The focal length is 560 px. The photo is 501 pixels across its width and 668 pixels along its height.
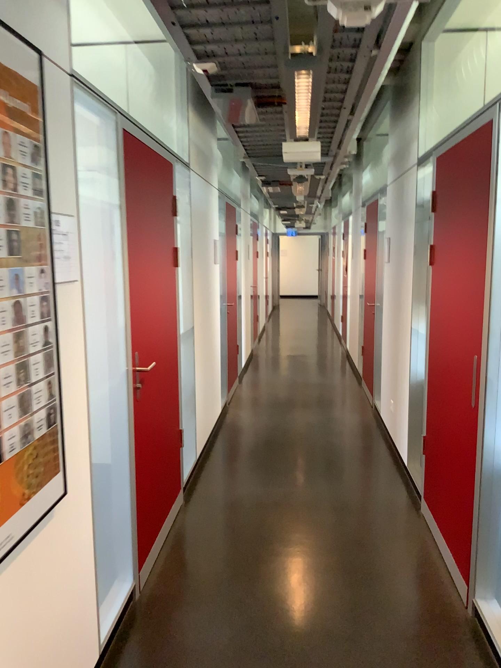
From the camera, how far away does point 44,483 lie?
1.59 m

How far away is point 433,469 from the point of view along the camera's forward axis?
118 inches

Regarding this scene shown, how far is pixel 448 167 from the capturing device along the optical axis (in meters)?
2.57

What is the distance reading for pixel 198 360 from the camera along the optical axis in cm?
432

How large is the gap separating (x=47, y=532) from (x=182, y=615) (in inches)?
43.1

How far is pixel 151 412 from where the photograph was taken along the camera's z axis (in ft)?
9.29

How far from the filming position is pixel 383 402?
190 inches

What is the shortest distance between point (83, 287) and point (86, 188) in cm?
36

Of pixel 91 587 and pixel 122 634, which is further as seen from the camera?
pixel 122 634

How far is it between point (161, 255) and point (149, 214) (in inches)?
12.3

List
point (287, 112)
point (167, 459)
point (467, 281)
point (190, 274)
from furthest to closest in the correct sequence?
1. point (190, 274)
2. point (167, 459)
3. point (287, 112)
4. point (467, 281)

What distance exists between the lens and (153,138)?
2658 millimetres

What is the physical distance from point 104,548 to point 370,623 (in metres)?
1.19

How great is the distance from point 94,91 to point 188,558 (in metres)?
2.26

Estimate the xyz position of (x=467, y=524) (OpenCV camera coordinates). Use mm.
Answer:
(950, 864, 2426)

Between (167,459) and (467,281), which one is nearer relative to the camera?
(467,281)

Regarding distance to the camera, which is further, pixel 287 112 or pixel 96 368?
pixel 287 112

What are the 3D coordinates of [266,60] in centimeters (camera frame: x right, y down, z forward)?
(6, -101, 211)

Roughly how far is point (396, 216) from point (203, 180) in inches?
60.1

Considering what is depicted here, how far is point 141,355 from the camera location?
2.68m

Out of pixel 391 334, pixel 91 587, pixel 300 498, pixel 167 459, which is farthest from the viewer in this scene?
pixel 391 334

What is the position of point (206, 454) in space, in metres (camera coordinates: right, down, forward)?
(-0.35, 1.02, 4.45)

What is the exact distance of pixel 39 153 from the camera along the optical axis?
5.06 ft
